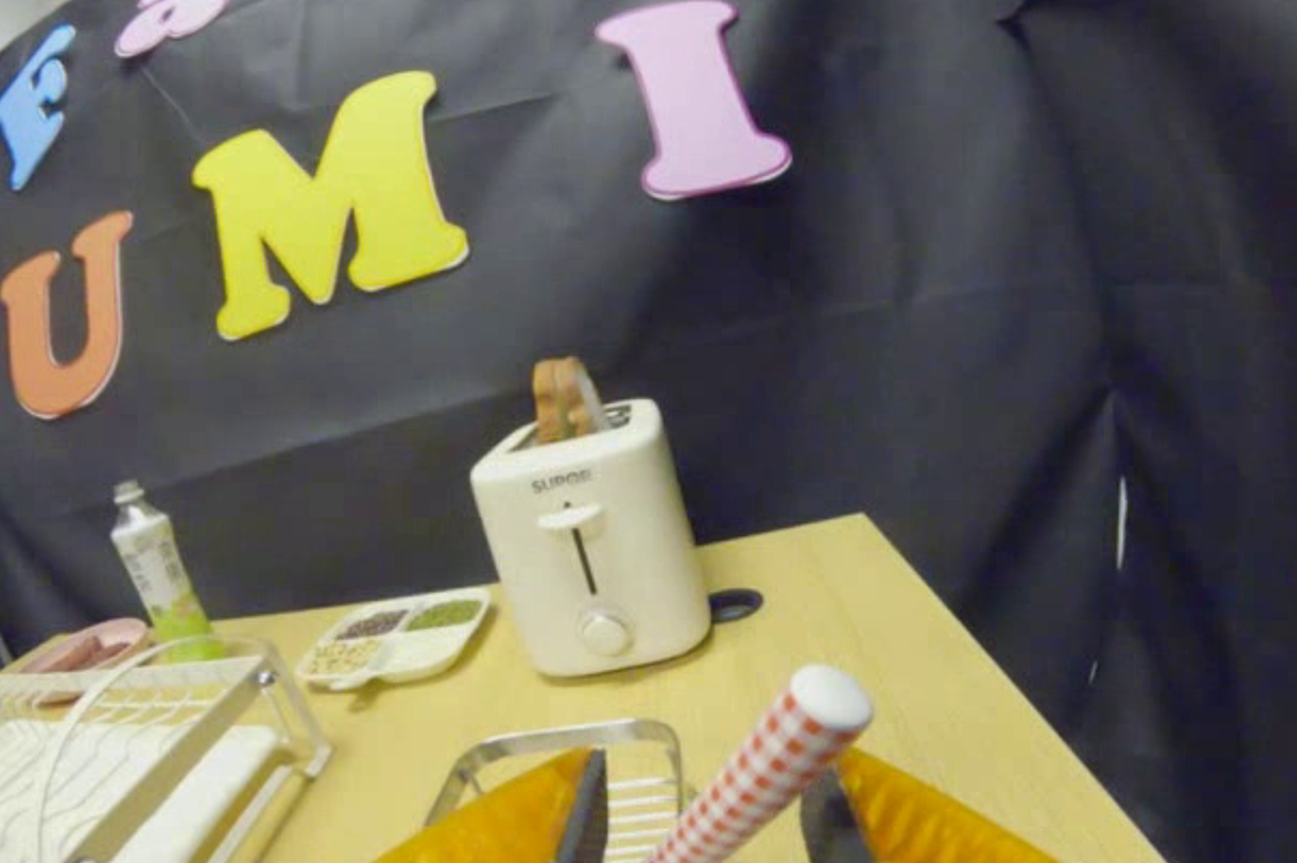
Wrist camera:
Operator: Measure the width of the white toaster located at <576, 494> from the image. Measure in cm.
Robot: around 11.5 cm
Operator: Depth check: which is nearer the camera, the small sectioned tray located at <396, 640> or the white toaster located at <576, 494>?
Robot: the white toaster
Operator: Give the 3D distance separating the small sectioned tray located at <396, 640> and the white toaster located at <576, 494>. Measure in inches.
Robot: around 9.6 in
